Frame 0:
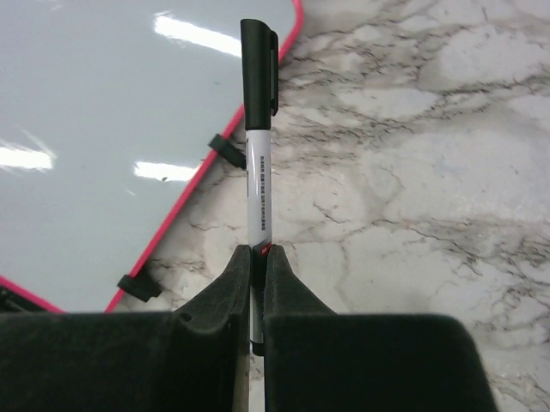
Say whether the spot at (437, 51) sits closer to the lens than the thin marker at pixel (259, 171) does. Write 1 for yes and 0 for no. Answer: 0
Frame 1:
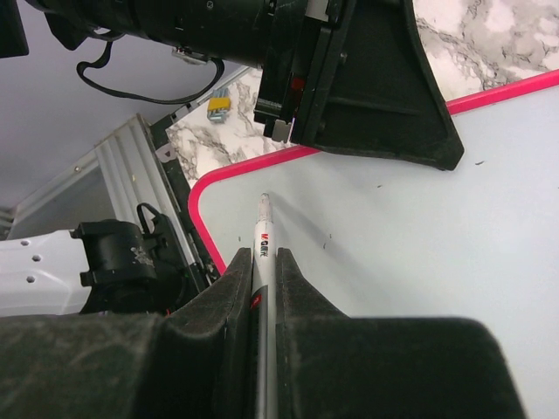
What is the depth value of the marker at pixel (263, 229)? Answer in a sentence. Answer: The picture puts the marker at pixel (263, 229) at a depth of 15.4 cm.
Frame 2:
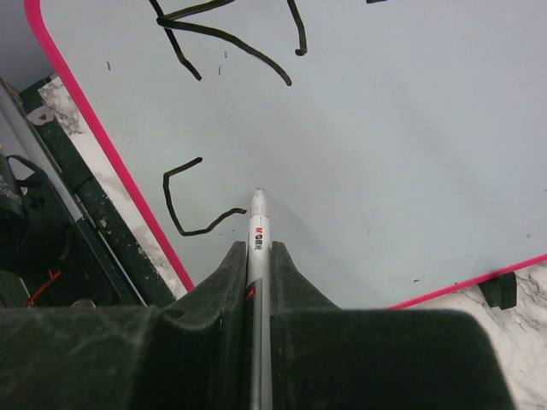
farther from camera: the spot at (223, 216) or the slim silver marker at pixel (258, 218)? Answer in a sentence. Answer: Between the spot at (223, 216) and the slim silver marker at pixel (258, 218), the one lying at greater depth is the spot at (223, 216).
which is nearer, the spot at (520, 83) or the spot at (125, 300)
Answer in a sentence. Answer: The nearer to the camera, of the spot at (520, 83) and the spot at (125, 300), is the spot at (520, 83).
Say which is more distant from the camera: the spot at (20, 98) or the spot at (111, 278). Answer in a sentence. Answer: Of the spot at (20, 98) and the spot at (111, 278), the more distant from the viewpoint is the spot at (20, 98).
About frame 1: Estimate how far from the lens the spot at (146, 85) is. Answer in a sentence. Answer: The range from the camera to the spot at (146, 85) is 51.4 cm.
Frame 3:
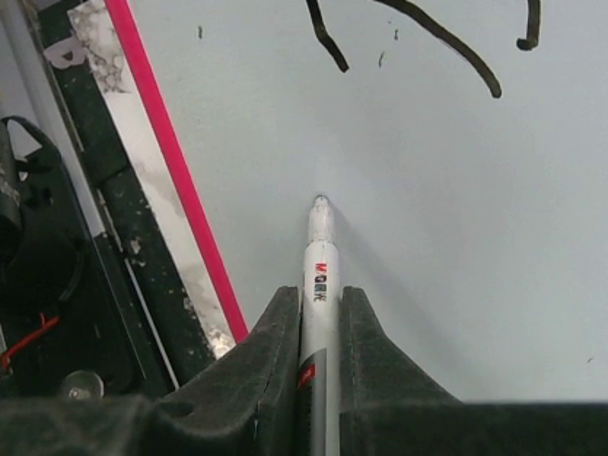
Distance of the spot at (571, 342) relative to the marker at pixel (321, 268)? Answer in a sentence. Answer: A string stretched from the marker at pixel (321, 268) to the spot at (571, 342) would measure 11.8 cm.
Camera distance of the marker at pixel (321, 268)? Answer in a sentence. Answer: Measured from the camera, the marker at pixel (321, 268) is 14.9 cm away.
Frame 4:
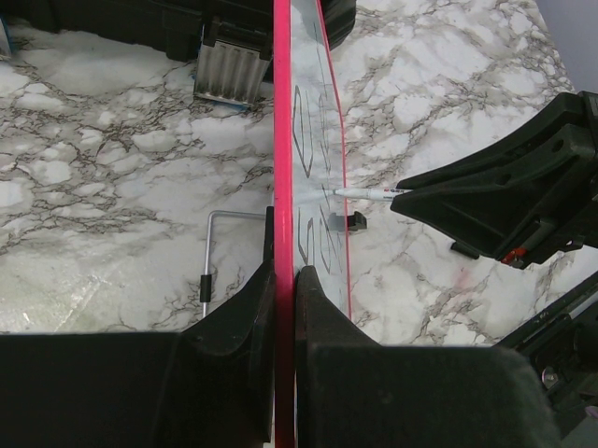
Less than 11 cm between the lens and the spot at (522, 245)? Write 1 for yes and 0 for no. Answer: 0
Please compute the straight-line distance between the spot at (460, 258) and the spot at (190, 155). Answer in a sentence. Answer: The distance of the spot at (460, 258) from the spot at (190, 155) is about 35.8 cm.
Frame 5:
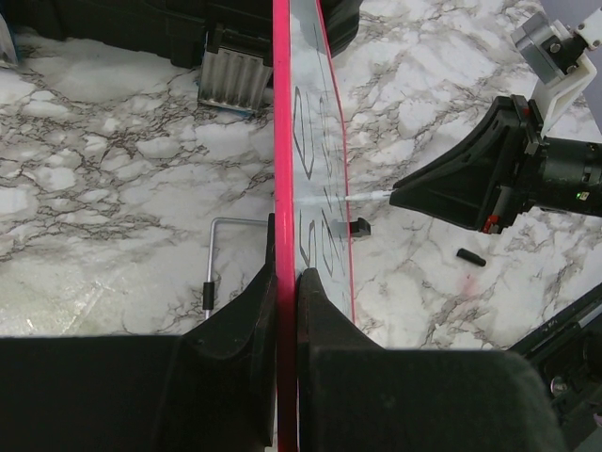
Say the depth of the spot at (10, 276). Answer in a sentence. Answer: The range from the camera to the spot at (10, 276) is 30.2 cm.
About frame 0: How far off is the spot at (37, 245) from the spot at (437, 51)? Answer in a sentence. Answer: As the crow flies, the spot at (437, 51) to the spot at (37, 245) is 37.0 cm.
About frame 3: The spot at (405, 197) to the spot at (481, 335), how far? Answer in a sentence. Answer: The distance from the spot at (405, 197) to the spot at (481, 335) is 6.5 cm.
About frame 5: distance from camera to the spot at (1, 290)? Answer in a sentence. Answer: In camera coordinates, the spot at (1, 290) has a depth of 29.8 cm.
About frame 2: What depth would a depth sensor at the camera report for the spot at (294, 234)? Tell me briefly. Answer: The depth of the spot at (294, 234) is 22.1 cm.
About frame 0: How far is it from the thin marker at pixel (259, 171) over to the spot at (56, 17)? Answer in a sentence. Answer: Measured point to point, the thin marker at pixel (259, 171) and the spot at (56, 17) are 24.7 cm apart.
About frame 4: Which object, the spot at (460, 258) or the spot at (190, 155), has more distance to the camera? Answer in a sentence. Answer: From the camera's viewpoint, the farther of the spot at (460, 258) and the spot at (190, 155) is the spot at (460, 258).
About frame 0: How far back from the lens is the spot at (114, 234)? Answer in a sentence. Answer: The distance between the lens and the spot at (114, 234) is 29.7 cm.
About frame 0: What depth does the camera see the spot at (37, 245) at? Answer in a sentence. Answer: Measured from the camera, the spot at (37, 245) is 29.4 cm away.
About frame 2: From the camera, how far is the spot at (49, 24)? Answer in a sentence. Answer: The range from the camera to the spot at (49, 24) is 14.6 cm.
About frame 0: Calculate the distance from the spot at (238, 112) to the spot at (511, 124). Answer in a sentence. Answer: The estimated distance from the spot at (511, 124) to the spot at (238, 112) is 20.4 cm.
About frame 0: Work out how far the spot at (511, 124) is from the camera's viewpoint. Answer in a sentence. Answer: The spot at (511, 124) lies at roughly 23.3 cm from the camera.
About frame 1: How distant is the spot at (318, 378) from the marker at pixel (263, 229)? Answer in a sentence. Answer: The distance separating the marker at pixel (263, 229) and the spot at (318, 378) is roughly 12.3 cm.
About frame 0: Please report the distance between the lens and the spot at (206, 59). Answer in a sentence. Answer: The spot at (206, 59) lies at roughly 27.4 cm from the camera.
